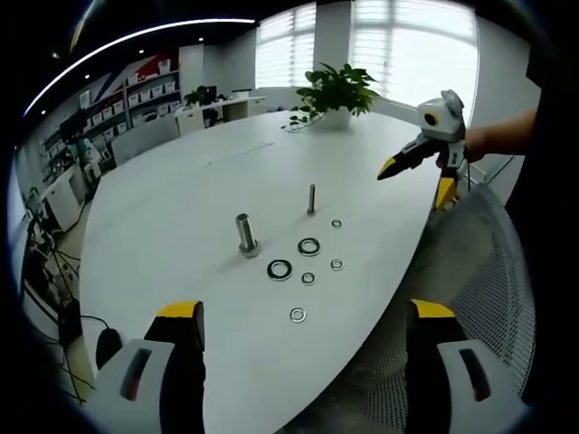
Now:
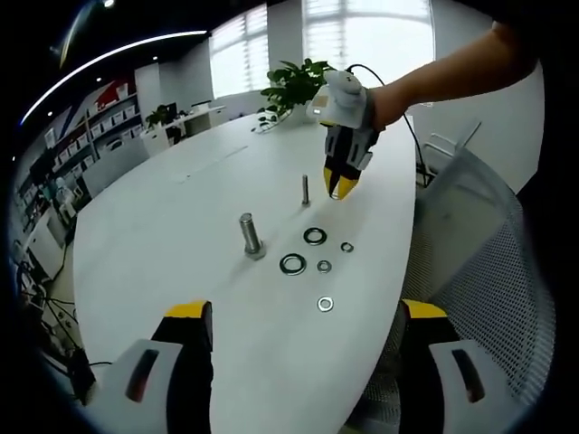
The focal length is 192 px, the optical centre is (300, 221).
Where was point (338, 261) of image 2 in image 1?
[324, 276]
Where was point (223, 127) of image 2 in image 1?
[254, 119]
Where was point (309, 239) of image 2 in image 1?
[303, 248]
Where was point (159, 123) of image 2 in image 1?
[197, 103]
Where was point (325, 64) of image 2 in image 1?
[363, 72]
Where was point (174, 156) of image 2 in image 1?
[200, 141]
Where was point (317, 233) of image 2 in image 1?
[312, 245]
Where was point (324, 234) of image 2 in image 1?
[318, 247]
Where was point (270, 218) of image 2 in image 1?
[272, 220]
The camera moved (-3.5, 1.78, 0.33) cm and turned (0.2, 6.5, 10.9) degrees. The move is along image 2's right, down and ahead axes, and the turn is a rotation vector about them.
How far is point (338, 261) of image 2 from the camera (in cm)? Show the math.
Match in image 1: (324, 276)
Lens distortion: small
With the camera's turn undone = (324, 276) rotated by (-0.2, -6.5, -10.9) degrees = (312, 273)
Shift in x = 312 − 338 = -26 px
Pixels from centre = 312 − 300 = 12 px
Depth = (focal length × move right − pixels from centre × move ahead) ÷ shift = (192 × (-3.5) − 12 × 0.33) ÷ (-26) = (-672 − 3.96) ÷ (-26) = -675.96 ÷ (-26) = 26.0 cm
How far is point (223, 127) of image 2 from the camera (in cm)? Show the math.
Match in image 1: (254, 119)
Lens distortion: too large to triangulate
Depth by eye ≈ 100.6 cm
